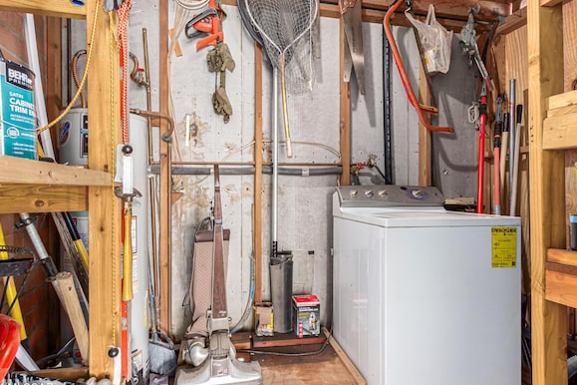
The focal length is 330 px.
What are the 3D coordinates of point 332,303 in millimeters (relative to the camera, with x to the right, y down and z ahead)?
(293, 742, 2217)

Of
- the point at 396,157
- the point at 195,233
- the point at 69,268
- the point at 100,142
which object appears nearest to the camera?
the point at 100,142

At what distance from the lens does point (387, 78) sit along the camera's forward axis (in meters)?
2.26

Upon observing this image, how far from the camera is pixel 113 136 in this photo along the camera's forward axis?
0.92 m

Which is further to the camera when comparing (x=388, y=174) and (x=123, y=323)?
(x=388, y=174)

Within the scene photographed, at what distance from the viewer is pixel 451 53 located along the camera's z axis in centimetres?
246

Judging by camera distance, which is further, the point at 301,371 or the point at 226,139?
the point at 226,139

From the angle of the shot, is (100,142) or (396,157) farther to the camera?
(396,157)

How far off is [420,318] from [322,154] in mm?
1187

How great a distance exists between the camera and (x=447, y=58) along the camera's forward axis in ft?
7.28

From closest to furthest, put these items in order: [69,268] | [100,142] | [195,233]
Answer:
1. [100,142]
2. [69,268]
3. [195,233]

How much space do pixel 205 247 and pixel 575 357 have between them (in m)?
1.91

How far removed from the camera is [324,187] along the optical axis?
2.25 meters

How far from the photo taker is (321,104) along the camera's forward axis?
87.8 inches

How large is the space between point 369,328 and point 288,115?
136 cm

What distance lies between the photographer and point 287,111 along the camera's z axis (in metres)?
2.17

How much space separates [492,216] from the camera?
1.57 metres

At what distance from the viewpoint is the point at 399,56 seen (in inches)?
83.9

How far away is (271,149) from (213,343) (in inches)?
46.7

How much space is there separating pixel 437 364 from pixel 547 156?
3.39 feet

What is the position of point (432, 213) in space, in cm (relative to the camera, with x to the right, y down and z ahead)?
(77, 11, 177)

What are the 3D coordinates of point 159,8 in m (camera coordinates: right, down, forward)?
(-0.77, -1.10, 1.99)

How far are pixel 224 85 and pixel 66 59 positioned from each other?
2.95 feet
